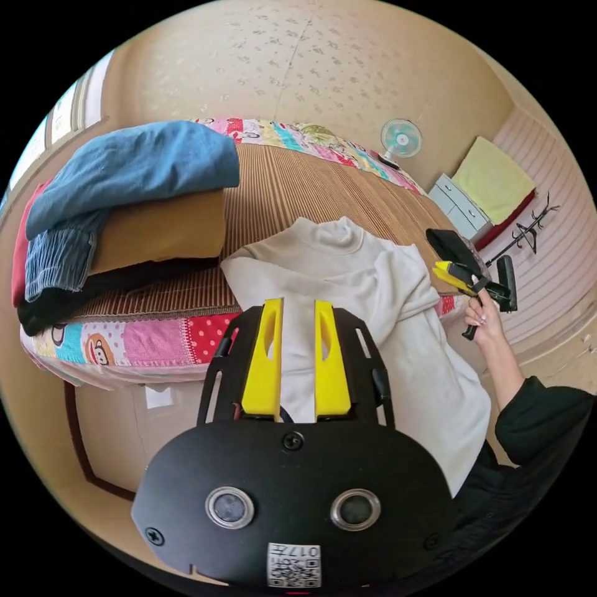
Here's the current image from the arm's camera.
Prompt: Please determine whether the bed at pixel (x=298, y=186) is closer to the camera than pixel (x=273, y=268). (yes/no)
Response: no

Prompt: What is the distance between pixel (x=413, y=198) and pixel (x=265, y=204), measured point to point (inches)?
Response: 48.9 inches

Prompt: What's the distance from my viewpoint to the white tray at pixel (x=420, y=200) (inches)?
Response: not visible

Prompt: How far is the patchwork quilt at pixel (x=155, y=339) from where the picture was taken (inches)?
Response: 10.1 inches

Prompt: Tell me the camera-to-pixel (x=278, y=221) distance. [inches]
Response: 18.0 inches

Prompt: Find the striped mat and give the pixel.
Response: (x=280, y=180)

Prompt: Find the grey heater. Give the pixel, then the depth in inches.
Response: no grey heater in view

